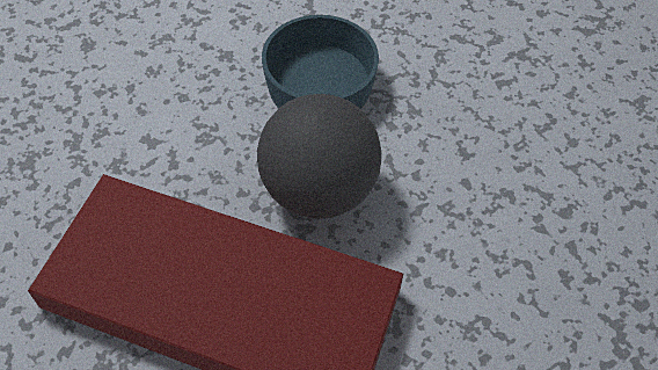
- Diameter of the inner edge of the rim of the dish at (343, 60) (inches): 2.6 inches
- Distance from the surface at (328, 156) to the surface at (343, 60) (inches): 5.1 inches
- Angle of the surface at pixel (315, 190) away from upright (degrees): 23 deg
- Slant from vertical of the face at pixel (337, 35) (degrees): 7 deg
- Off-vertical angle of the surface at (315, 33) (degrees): 7 deg
